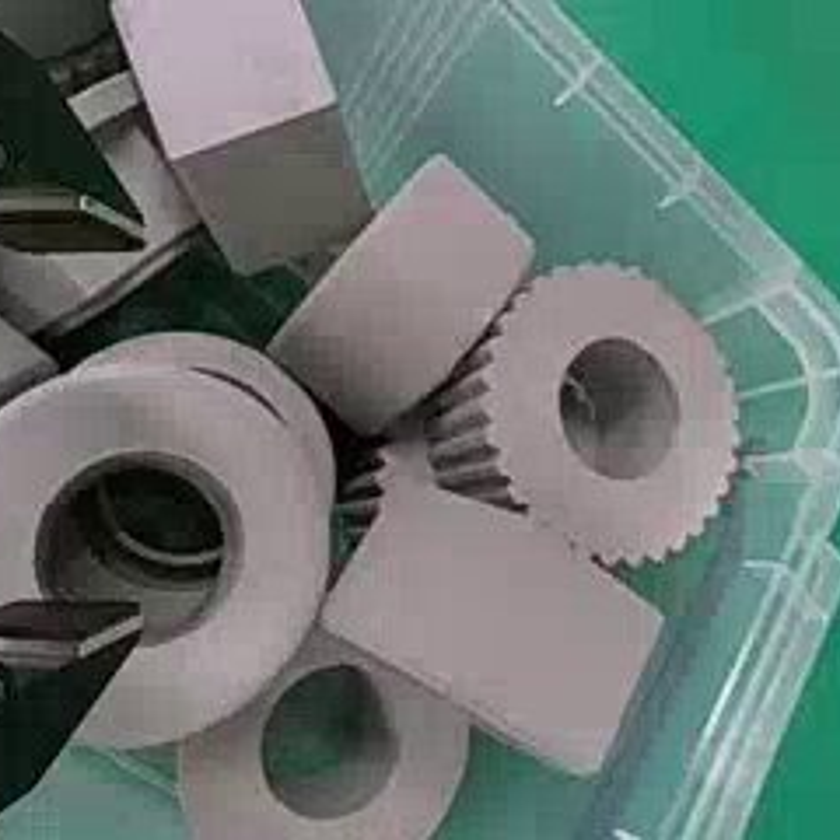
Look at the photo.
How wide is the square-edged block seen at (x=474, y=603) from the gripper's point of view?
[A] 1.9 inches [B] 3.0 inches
A
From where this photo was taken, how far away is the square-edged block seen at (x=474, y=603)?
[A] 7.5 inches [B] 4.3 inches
A
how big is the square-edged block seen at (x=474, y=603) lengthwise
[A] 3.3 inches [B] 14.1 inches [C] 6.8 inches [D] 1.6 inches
A
